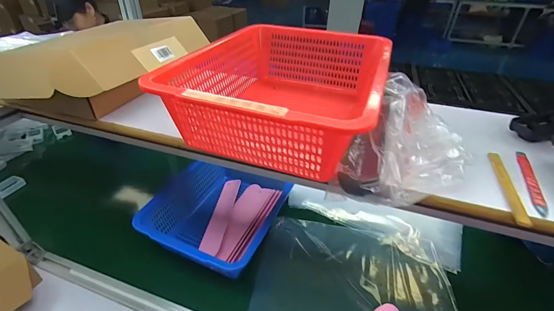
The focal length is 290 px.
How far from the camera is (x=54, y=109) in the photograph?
0.524 metres

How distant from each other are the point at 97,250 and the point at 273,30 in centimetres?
139.5

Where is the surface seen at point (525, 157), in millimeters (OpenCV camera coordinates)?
(384, 3, 448)

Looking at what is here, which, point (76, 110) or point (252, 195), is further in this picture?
point (252, 195)

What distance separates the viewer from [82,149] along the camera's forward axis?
4.380 feet

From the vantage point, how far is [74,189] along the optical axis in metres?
1.339

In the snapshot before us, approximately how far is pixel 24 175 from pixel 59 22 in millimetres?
669

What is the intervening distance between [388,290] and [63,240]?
54.69 inches

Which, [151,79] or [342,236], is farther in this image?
[342,236]

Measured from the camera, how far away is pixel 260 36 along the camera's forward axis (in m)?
0.624

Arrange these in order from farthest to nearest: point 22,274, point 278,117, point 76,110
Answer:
point 22,274 > point 76,110 > point 278,117

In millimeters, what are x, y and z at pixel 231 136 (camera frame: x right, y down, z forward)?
(-60, -25, 382)

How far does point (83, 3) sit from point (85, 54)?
1.087 metres

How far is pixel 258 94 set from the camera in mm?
630

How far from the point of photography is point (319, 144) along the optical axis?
1.092ft

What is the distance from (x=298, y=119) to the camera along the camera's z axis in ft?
0.981

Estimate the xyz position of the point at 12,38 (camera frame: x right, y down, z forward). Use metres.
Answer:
(-0.812, -0.361, 0.854)

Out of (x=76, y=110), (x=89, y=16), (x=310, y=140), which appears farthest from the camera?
(x=89, y=16)

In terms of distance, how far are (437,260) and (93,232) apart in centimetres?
147.7

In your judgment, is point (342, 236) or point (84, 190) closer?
point (342, 236)

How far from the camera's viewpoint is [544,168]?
0.432 meters

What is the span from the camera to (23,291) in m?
0.590

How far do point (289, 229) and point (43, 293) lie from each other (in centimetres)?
58.7
